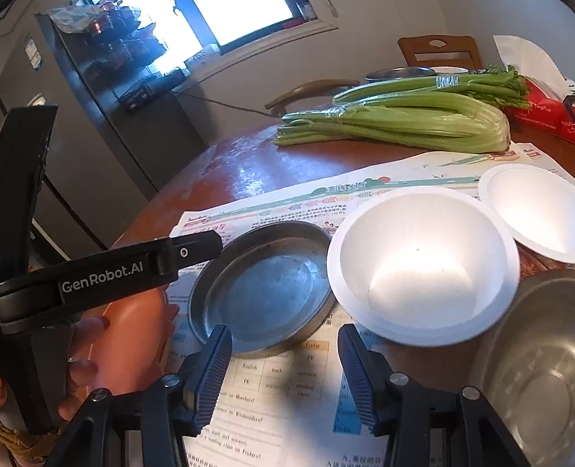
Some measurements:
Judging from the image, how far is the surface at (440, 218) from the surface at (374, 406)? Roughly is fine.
about 13 cm
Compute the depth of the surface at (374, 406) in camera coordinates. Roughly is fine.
about 6 cm
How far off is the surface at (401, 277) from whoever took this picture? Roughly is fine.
about 17 cm
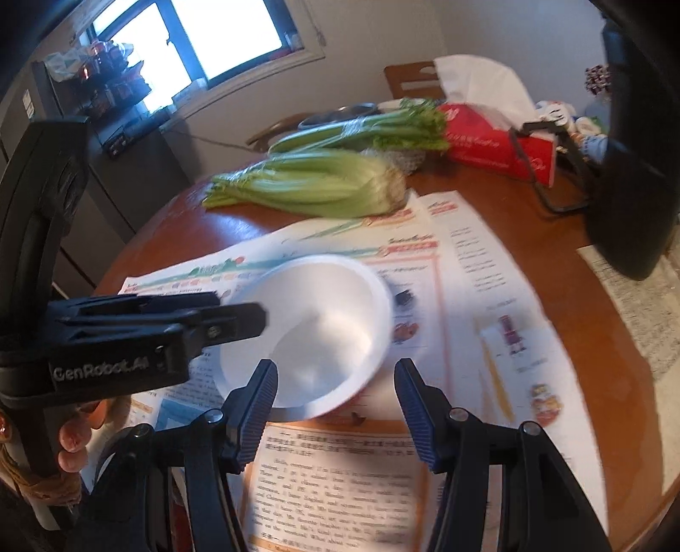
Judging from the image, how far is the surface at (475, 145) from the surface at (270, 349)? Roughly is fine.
about 33 cm
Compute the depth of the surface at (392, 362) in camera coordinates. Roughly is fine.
about 16 cm
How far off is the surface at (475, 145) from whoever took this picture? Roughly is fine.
about 26 cm
